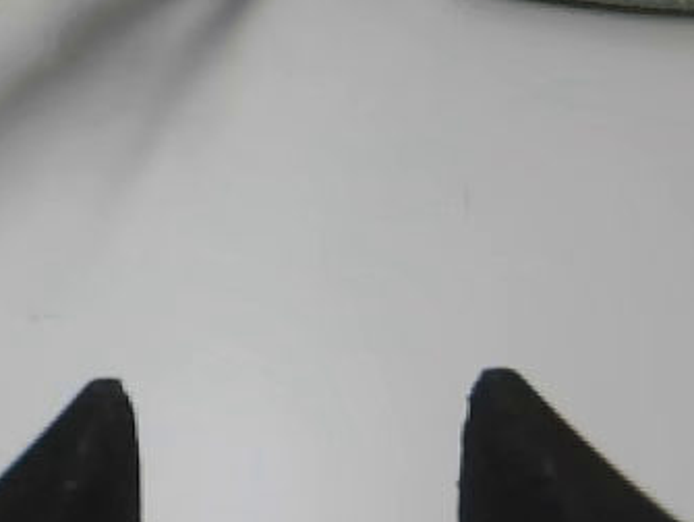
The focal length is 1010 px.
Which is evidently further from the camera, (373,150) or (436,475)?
(373,150)

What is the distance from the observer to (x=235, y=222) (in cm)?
44.4

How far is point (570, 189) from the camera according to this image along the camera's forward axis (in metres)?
0.44

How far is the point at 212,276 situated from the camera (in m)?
0.43

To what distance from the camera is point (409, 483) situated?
0.36 metres

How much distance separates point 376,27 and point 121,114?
13.7cm

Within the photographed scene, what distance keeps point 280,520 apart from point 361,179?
0.536ft

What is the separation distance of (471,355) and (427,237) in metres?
0.06

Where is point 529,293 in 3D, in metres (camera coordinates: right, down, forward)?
(0.073, 0.013, 0.412)

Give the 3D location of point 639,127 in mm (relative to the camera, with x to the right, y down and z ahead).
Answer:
(132, -61, 465)

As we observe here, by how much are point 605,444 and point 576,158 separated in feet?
0.46

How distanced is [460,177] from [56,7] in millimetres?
248

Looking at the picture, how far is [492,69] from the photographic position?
1.622ft

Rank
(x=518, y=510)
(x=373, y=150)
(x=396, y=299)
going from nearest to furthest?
(x=518, y=510)
(x=396, y=299)
(x=373, y=150)

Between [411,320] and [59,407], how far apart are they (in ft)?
0.46

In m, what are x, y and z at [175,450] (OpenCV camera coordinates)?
(-0.064, 0.071, 0.378)

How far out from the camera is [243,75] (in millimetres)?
504

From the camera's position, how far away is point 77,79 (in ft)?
1.67

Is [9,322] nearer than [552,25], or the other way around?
[9,322]

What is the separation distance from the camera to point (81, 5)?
0.55m

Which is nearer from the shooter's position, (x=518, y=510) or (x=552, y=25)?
(x=518, y=510)

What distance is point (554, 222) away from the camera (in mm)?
433

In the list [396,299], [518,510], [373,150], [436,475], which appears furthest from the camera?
[373,150]
